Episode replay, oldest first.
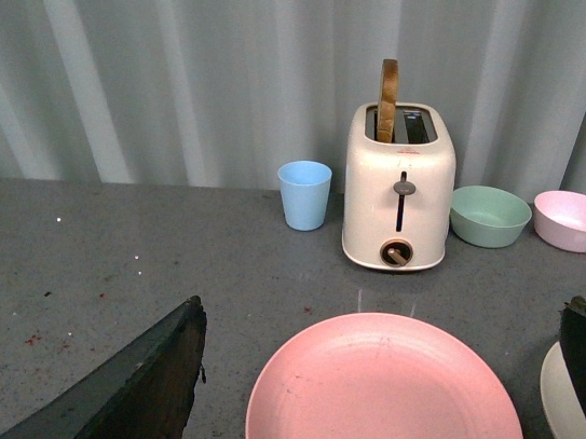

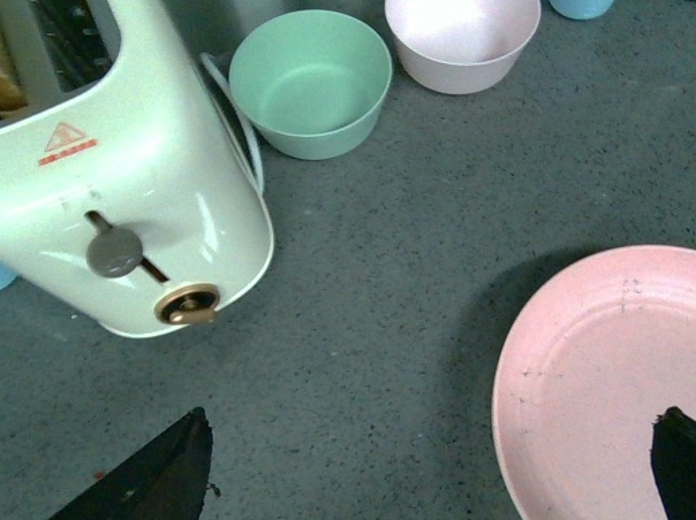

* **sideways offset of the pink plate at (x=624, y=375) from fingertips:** 14.8 cm right
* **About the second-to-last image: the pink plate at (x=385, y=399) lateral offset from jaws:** 3.2 cm right
